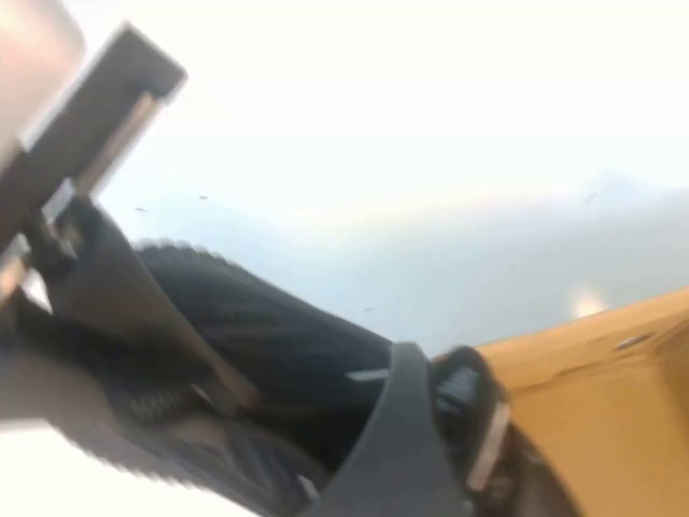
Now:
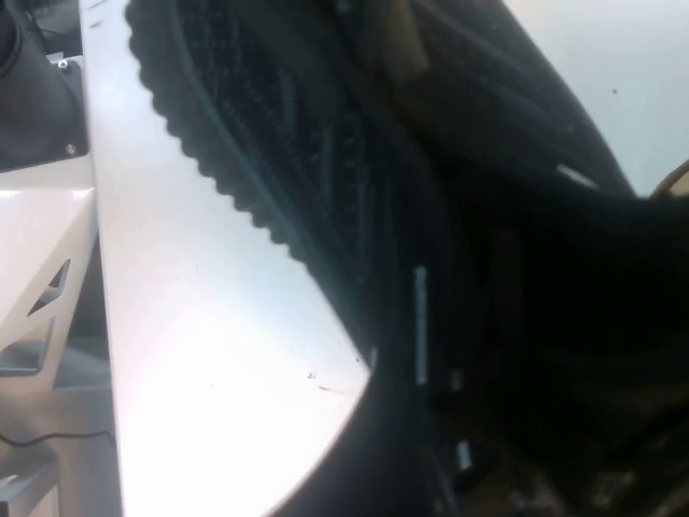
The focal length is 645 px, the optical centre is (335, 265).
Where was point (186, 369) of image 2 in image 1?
out of view
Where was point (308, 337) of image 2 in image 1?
out of view
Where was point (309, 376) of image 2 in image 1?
out of view
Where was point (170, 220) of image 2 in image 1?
out of view
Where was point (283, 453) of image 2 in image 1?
out of view
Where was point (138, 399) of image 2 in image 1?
out of view
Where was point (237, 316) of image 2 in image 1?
out of view
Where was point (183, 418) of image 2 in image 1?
out of view
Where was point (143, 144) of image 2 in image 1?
out of view
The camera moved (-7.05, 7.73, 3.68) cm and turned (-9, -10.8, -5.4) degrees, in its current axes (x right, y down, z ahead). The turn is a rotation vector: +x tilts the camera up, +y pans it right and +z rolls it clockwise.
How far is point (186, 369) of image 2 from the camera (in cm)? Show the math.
Match in image 1: out of view, so can't triangulate
Depth ≈ 43.3 cm
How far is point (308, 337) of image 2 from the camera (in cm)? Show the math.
Match in image 1: out of view, so can't triangulate
Depth ≈ 43.5 cm
